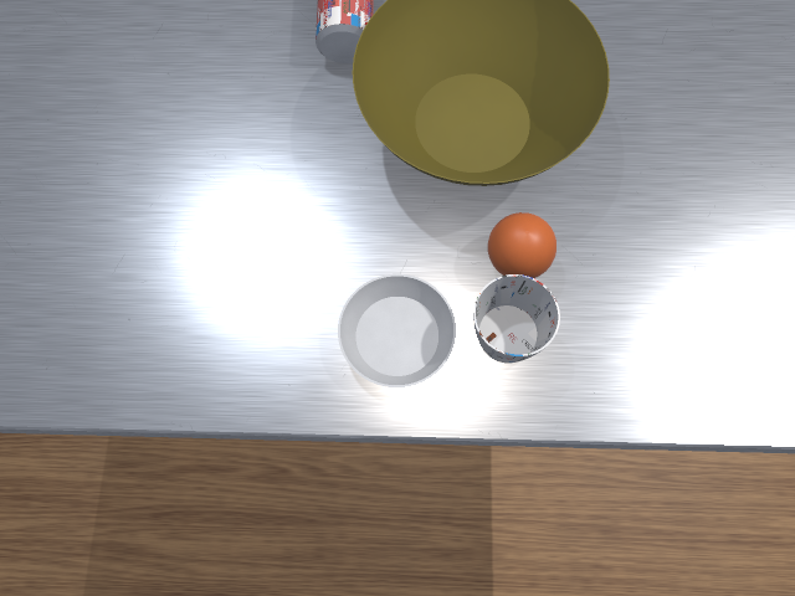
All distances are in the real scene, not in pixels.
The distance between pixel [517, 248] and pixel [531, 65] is 20 cm.
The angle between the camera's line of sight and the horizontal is 71 deg.
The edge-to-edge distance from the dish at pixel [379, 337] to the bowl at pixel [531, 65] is 8 cm.
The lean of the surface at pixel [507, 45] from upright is 38 deg.
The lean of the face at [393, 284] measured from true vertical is 31 deg.
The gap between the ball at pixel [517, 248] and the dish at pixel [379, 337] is 5 cm.
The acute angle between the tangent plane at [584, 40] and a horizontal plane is 65 deg.
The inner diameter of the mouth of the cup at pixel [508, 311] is 6 cm.
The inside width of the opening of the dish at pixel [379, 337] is 9 cm.
